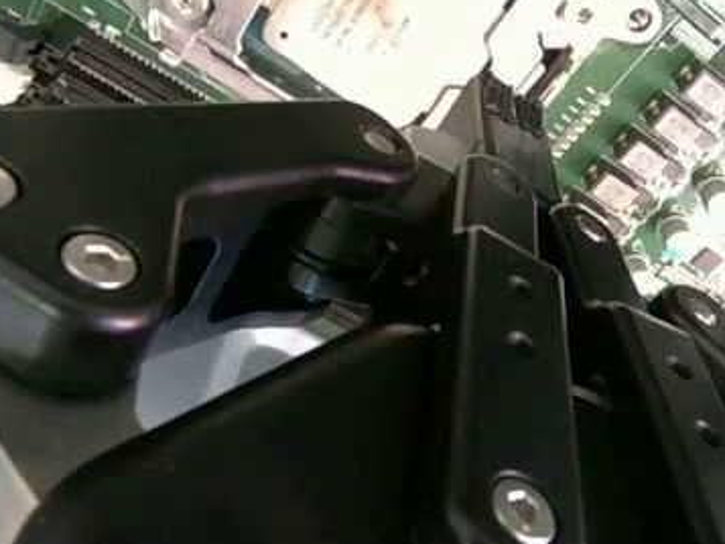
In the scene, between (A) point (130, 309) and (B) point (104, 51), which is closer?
(A) point (130, 309)

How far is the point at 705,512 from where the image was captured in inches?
3.04

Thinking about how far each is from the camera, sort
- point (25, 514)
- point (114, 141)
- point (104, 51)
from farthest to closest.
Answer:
1. point (104, 51)
2. point (114, 141)
3. point (25, 514)

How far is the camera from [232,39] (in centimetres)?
17.7

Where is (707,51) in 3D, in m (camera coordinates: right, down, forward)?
(0.077, -0.049, 0.174)

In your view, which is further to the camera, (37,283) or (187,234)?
(187,234)

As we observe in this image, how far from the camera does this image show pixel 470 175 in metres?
0.126

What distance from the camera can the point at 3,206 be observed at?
76 mm

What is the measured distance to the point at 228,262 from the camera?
4.10 inches

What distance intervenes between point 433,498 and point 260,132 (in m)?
0.057

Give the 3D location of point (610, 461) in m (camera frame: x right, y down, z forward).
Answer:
(0.029, 0.022, 0.091)

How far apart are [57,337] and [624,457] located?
6.2cm

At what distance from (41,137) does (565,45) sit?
0.402 feet

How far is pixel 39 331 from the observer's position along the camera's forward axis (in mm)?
71

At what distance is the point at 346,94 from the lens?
0.591 ft

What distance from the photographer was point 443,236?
11.5 cm

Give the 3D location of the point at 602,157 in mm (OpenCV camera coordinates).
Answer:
(58, -28, 192)

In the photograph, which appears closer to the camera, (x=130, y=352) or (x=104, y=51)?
(x=130, y=352)

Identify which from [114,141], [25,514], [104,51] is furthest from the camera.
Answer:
[104,51]

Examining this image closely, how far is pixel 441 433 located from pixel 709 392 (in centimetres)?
4.3

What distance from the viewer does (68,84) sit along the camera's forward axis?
190mm

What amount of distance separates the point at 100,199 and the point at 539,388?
0.160 ft
